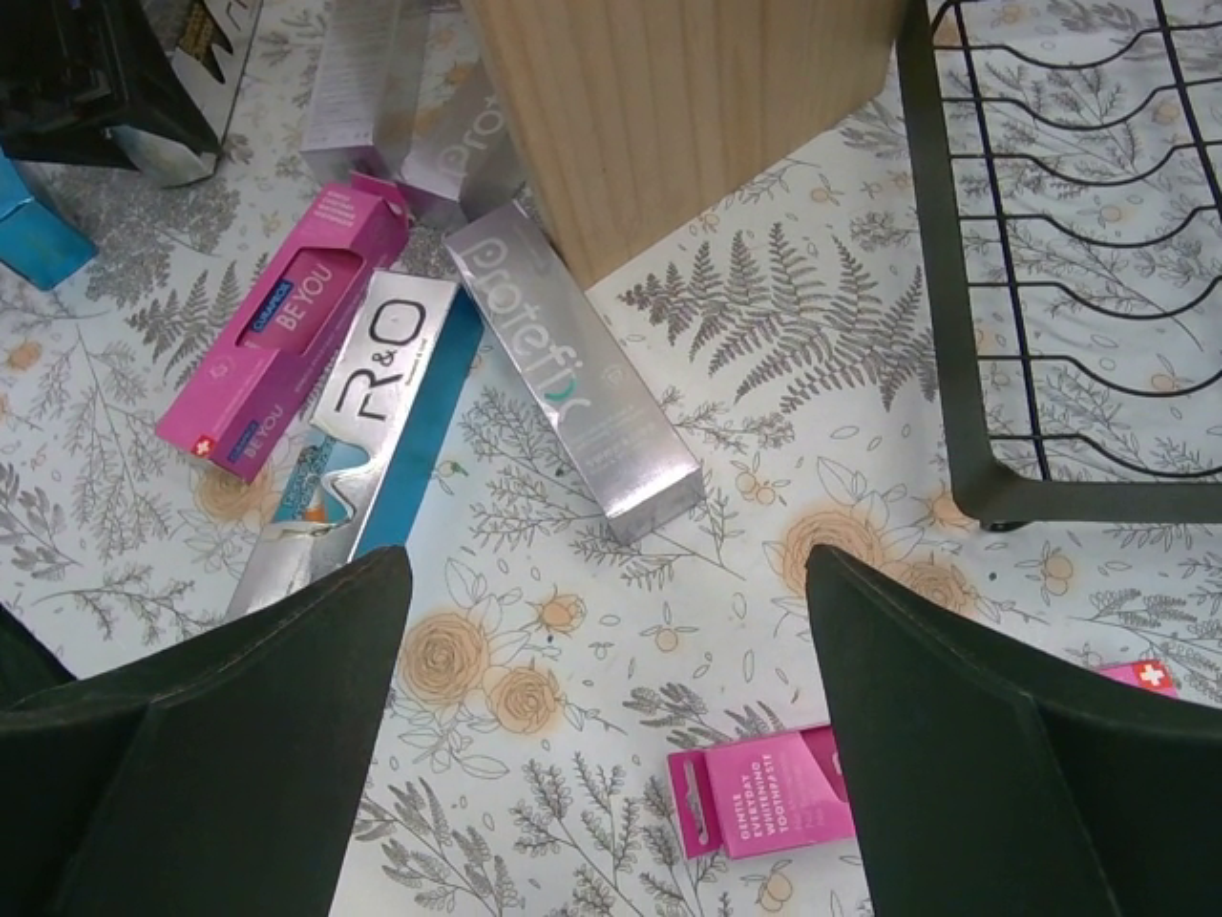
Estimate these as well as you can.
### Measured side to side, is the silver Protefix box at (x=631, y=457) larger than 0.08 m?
no

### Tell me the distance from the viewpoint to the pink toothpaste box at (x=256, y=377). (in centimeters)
about 35.5 cm

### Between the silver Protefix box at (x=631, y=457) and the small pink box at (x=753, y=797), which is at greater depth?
the silver Protefix box

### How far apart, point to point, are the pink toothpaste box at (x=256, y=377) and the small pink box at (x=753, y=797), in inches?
about 11.2 in

